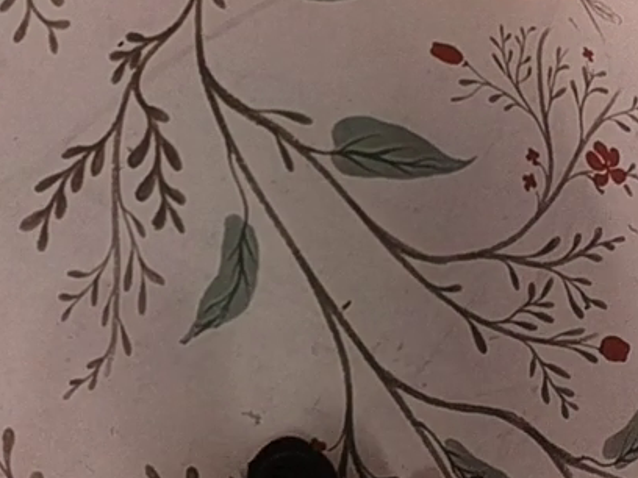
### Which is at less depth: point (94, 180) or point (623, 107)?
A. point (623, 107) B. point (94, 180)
B.

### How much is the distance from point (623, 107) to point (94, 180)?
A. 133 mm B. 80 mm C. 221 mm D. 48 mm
A.

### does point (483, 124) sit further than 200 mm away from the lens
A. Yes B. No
B.

